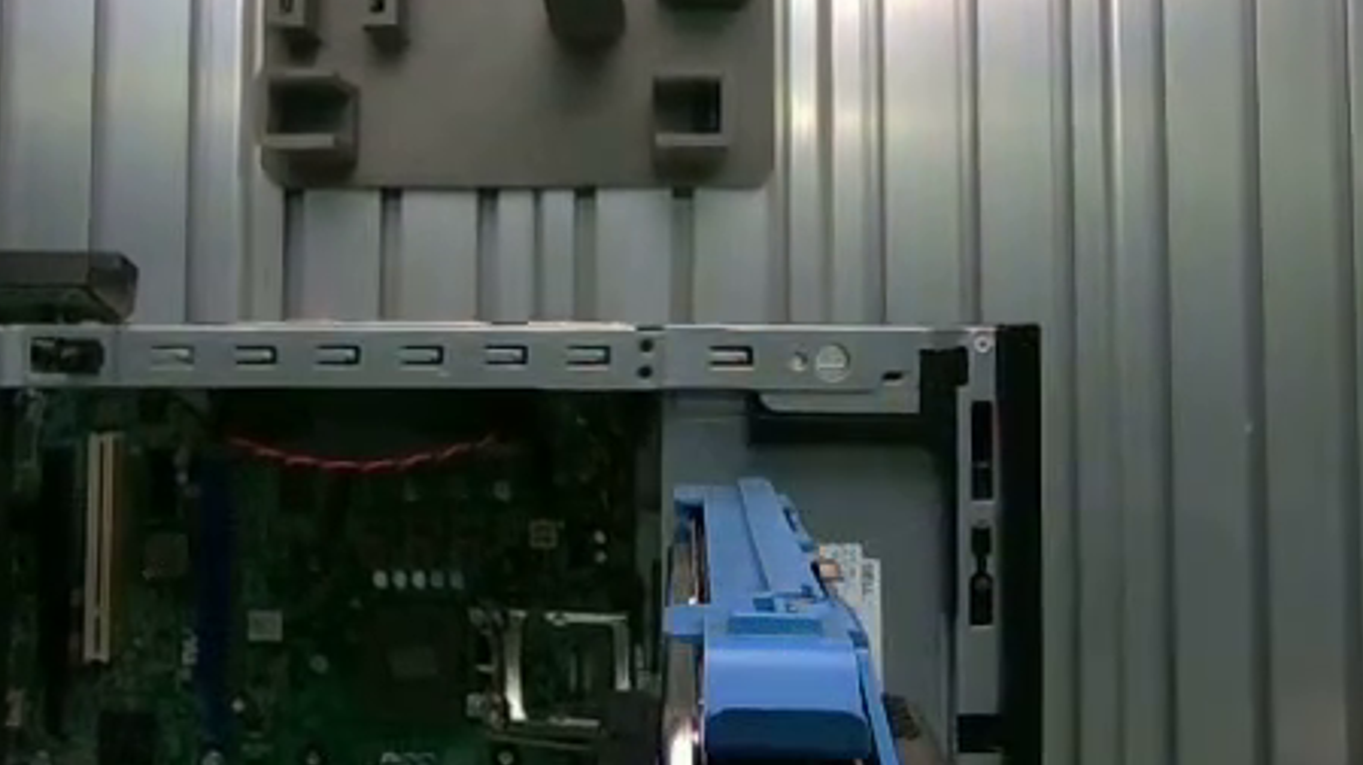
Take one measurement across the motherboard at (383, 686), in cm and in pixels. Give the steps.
Physical size ≈ 23.7 cm
Endpoints: (10, 686), (623, 686)
Apparent size = 623 − 10 = 613 px
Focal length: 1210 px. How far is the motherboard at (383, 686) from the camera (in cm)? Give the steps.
Depth = focal length × physical size / apparent size = 1210 × 23.7 / 613 = 46.8 cm
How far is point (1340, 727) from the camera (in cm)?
49.2
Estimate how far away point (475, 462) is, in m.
0.468
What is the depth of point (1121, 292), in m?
0.500
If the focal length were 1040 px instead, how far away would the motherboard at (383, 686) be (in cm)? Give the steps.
Depth = focal length × physical size / apparent size = 1040 × 23.7 / 613 = 40.2 cm
